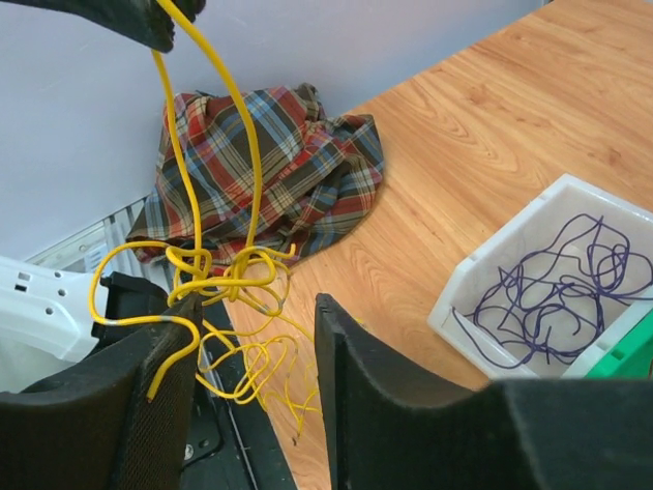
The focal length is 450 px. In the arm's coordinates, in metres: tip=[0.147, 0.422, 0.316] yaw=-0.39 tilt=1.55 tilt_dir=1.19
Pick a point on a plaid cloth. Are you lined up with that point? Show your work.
Plaid cloth: at (319, 150)
Spot straight below the gripper: (372, 487)
Gap right in the picture ≈ -0.005 m
Gap up in the picture ≈ 0.321 m
Picture right, in the arm's axes = (cos(yaw), sin(yaw)) = (cos(-0.39), sin(-0.39)) = (0.925, -0.380)
Picture up, in the arm's axes = (-sin(yaw), cos(yaw)) = (0.380, 0.925)
Move = gap right × picture right + gap up × picture up = -0.005 × (0.925, -0.380) + 0.321 × (0.380, 0.925) = (0.117, 0.299) m
Target = tip + move = (0.147, 0.422) + (0.117, 0.299) = (0.264, 0.721) m
Length of the move = √(0.117² + 0.299²) = 0.321 m
Lined up (within 0.02 m)? 0.321 ≥ 0.02, so no
